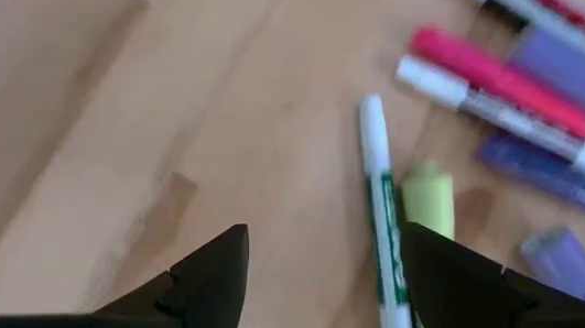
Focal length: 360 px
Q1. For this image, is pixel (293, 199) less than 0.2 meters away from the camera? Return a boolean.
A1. True

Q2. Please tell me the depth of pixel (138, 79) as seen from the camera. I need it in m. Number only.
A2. 0.143

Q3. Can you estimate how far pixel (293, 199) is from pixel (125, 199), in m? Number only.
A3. 0.064

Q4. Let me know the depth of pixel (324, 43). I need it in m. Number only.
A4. 0.148

